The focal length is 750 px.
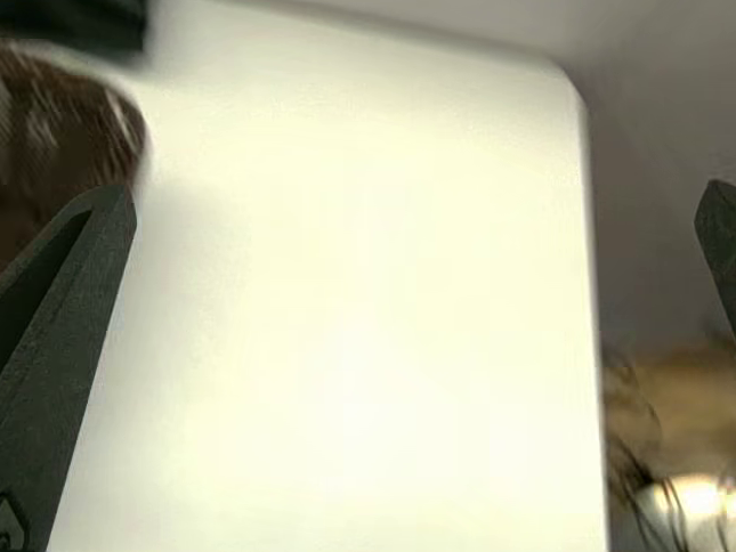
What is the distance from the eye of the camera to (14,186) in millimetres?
428

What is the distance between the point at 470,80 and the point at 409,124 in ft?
0.33

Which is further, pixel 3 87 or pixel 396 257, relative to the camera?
pixel 396 257

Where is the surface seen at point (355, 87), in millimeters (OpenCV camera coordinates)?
(-12, -161, 627)

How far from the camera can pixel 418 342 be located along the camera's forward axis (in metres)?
0.55

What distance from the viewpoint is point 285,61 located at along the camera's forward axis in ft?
1.98

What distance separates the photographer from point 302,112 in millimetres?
590

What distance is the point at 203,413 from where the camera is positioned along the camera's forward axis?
454mm

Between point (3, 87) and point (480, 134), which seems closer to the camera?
point (3, 87)

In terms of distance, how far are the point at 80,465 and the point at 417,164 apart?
35.8cm

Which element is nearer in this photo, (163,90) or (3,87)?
(3,87)

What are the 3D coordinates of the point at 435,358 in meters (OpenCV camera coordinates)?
(0.047, 0.060, 0.547)

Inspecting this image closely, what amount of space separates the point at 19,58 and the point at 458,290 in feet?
1.17

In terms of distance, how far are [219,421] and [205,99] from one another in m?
0.25

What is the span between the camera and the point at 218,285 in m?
0.49

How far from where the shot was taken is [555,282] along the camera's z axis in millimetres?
632

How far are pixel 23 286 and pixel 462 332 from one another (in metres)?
0.49

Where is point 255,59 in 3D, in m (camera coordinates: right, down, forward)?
(-0.092, -0.177, 0.592)

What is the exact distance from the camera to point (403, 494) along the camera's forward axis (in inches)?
19.41

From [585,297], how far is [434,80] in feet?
0.76

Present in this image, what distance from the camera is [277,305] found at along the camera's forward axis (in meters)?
0.51
